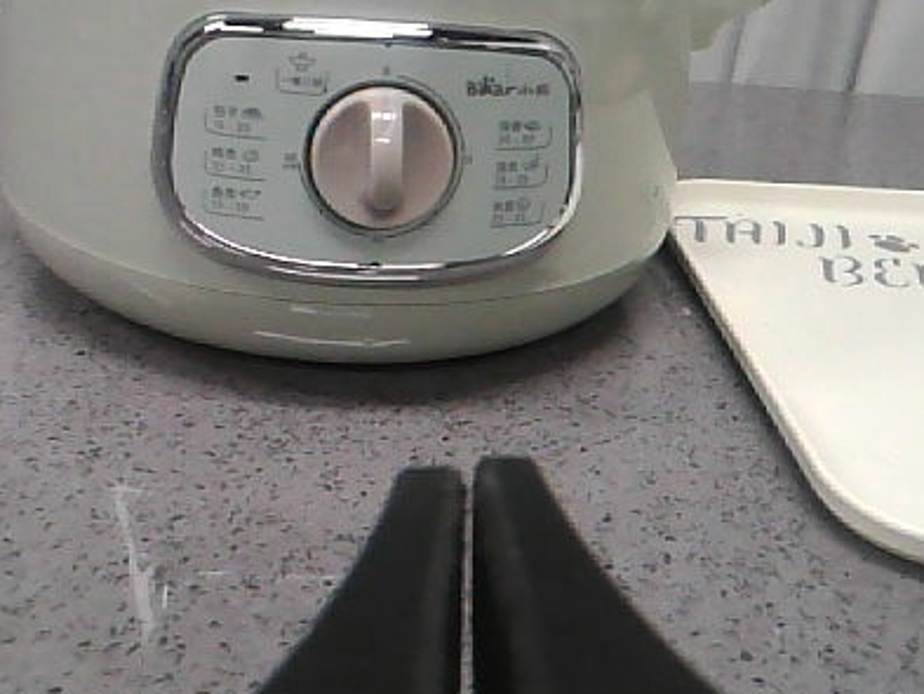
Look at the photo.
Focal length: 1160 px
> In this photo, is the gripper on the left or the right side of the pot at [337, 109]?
right
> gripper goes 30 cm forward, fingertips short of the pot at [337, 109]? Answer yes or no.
no
